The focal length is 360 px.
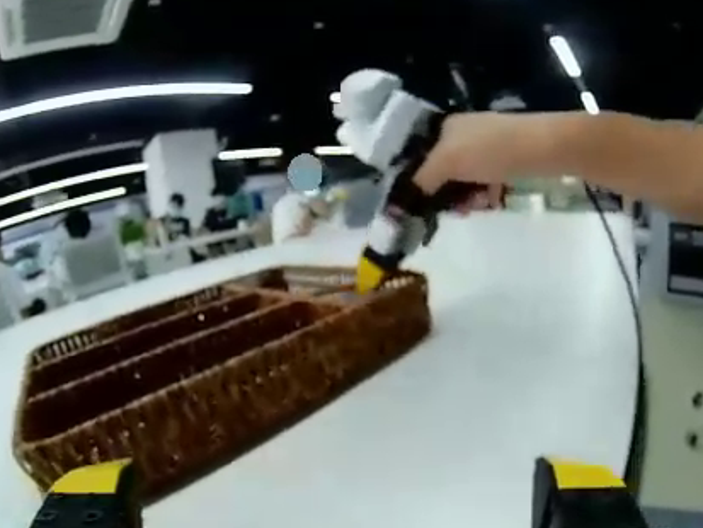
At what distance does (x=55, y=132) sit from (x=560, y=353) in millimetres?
4705

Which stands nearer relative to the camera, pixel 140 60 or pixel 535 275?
pixel 535 275

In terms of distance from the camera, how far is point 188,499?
141 mm

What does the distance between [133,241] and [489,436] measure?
10.030 ft

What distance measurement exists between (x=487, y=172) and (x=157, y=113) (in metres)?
4.443

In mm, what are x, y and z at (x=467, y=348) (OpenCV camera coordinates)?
(98, 68, 285)

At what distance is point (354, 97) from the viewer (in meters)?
0.271

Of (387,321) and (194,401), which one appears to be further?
(387,321)

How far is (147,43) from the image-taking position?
2150 mm

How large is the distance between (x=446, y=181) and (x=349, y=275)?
0.164 m

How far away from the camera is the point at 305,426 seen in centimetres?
20.4

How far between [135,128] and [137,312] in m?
4.187

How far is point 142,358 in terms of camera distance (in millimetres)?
231

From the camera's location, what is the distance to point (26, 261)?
2768 millimetres

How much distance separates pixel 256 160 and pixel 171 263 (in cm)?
228.8

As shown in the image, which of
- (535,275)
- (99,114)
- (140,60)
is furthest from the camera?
(99,114)

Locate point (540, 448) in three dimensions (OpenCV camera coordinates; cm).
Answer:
(10.2, 9.2, 15.2)

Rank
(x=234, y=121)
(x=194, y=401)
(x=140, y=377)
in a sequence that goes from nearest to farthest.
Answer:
(x=194, y=401), (x=140, y=377), (x=234, y=121)

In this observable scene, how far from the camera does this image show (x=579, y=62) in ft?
9.660

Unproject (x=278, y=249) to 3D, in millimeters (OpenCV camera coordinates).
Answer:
(-240, -50, 1181)

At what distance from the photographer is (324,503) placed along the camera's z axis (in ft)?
0.459

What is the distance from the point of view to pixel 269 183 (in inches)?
173.05

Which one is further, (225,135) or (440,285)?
(225,135)
